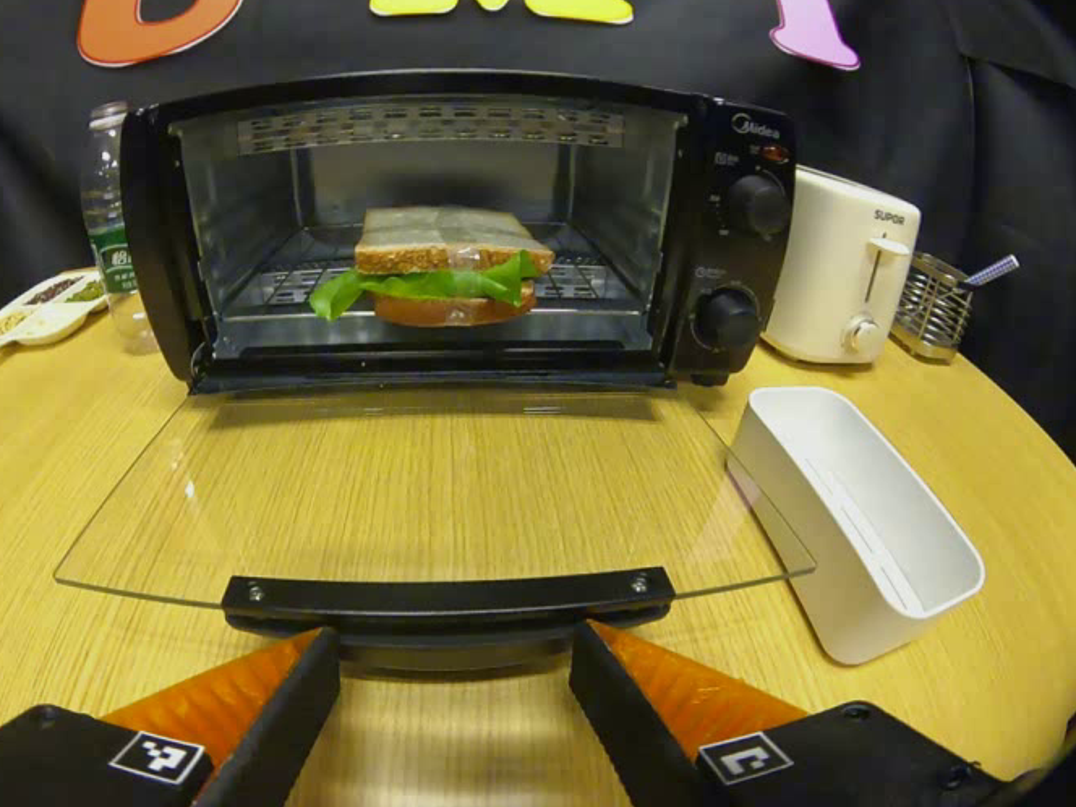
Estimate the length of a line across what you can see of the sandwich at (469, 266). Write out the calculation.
Physical size ≈ 9.4 cm
Edge pixels: (354, 266), (550, 266)
Size in pixels = 550 - 354 = 196 px
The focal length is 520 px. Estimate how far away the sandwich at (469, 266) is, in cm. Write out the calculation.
Depth = focal length * physical size / size in pixels = 520 * 9.4 / 196 = 24.9 cm
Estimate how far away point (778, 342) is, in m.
0.316
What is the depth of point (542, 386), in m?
0.293
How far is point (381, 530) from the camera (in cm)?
20.4
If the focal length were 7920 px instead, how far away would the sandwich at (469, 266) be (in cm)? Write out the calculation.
Depth = focal length * physical size / size in pixels = 7920 * 9.4 / 196 = 379.8 cm
